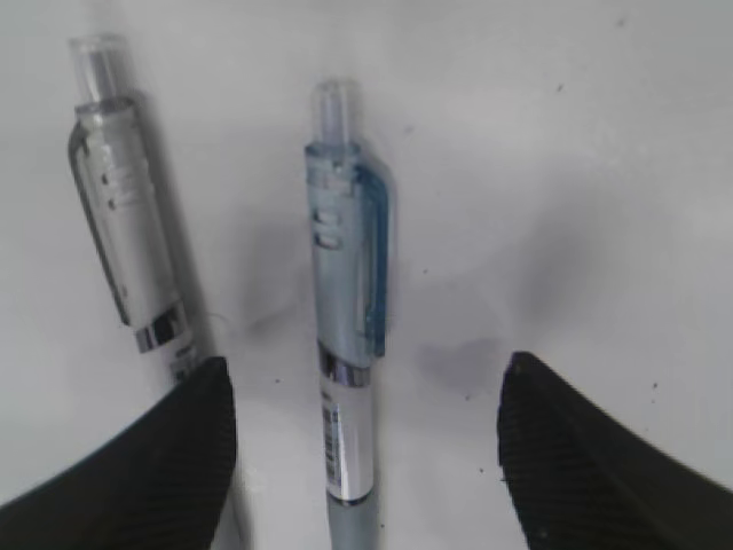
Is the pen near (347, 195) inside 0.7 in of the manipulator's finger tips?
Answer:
no
